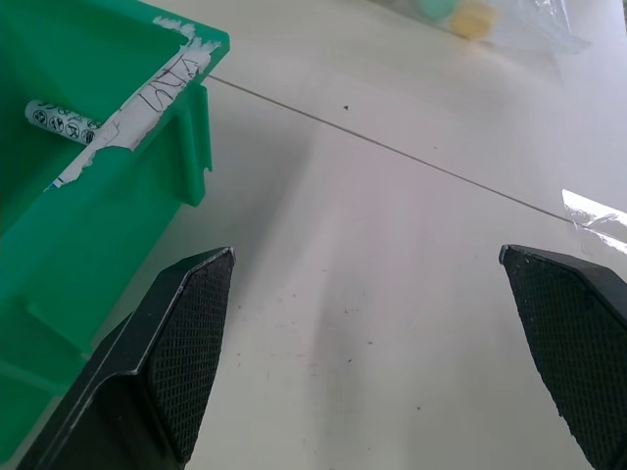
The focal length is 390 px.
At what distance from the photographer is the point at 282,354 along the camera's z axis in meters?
0.163

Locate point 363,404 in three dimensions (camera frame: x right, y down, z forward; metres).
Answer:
(0.023, 0.070, 0.159)

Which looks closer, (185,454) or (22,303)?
(185,454)

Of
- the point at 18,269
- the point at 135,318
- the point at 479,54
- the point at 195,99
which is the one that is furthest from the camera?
the point at 479,54

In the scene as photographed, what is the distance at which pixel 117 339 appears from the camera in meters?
0.061

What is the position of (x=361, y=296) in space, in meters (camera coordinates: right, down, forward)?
(0.026, 0.029, 0.186)

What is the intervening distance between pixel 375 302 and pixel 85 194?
13.1cm

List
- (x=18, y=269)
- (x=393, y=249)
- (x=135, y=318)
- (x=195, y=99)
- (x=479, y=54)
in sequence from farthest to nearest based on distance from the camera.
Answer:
1. (x=479, y=54)
2. (x=393, y=249)
3. (x=195, y=99)
4. (x=18, y=269)
5. (x=135, y=318)

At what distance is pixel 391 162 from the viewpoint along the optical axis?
9.59 inches

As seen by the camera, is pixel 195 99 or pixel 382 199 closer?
pixel 195 99

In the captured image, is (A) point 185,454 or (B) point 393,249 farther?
(B) point 393,249

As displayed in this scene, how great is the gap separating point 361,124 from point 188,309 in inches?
8.36

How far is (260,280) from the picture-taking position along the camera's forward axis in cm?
17.9

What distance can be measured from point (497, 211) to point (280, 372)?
16.7 centimetres

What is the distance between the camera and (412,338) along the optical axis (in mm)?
178

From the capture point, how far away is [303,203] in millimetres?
209

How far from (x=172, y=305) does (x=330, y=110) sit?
21.7 centimetres

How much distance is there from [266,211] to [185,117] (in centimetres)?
7.2

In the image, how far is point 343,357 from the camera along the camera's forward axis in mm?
168

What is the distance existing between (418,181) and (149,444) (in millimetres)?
211

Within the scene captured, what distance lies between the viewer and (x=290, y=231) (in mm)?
197

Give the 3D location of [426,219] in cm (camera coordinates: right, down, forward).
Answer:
(6.8, -0.9, 22.2)

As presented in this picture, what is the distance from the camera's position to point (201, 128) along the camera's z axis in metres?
0.155
